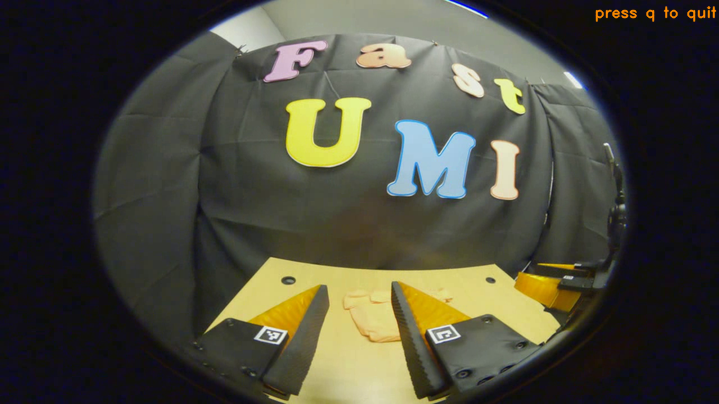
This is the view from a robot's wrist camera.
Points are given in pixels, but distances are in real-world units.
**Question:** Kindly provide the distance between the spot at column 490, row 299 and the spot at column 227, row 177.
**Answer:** 133.8 cm

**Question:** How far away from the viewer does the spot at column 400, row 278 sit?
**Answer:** 70.9 cm

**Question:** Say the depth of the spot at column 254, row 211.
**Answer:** 72.2 cm

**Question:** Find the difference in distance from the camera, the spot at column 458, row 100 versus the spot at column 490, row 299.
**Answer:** 13.7 cm

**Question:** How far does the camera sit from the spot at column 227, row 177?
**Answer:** 69.3 cm

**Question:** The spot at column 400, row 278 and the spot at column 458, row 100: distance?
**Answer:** 98.8 cm

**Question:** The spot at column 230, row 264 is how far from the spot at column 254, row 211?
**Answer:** 42.6 cm

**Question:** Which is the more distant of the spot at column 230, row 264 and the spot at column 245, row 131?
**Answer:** the spot at column 230, row 264

